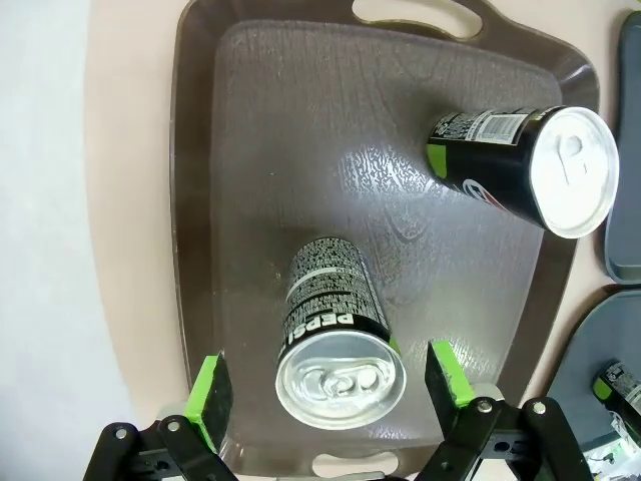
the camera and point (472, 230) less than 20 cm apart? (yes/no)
No.

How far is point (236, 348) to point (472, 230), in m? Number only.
0.197

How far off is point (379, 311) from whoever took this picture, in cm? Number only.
15.8

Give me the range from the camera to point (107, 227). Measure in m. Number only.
0.226

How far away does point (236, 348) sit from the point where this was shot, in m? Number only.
0.268

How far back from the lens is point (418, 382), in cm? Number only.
29.3

